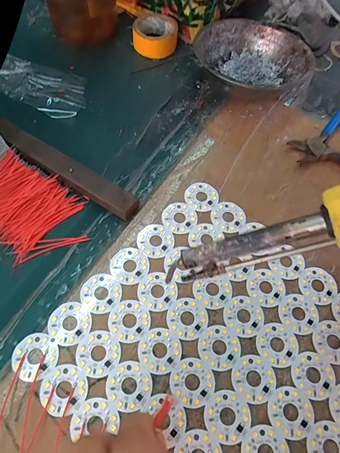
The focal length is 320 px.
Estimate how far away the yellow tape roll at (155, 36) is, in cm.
39.1
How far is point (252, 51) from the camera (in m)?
0.339
